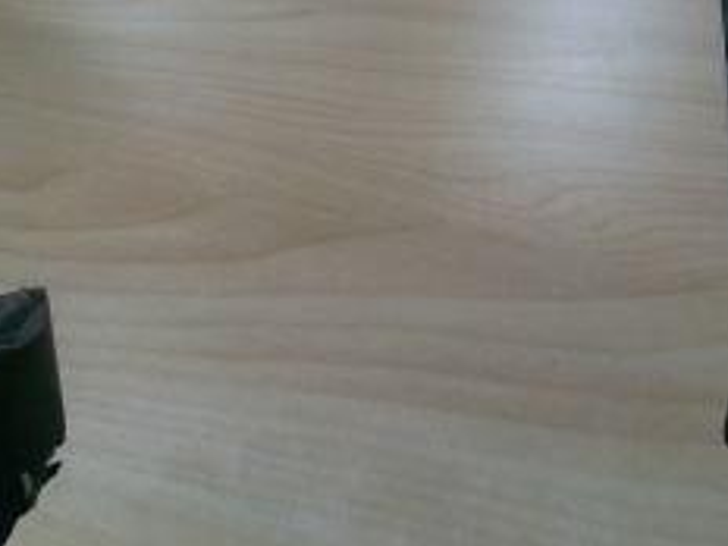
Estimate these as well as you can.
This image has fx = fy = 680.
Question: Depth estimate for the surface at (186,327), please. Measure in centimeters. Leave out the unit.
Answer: 17.7

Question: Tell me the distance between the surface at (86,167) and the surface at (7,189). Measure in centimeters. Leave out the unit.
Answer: 2.5

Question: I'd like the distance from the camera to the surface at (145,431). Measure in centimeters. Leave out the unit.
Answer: 16.1

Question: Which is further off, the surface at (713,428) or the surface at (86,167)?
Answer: surface at (86,167)

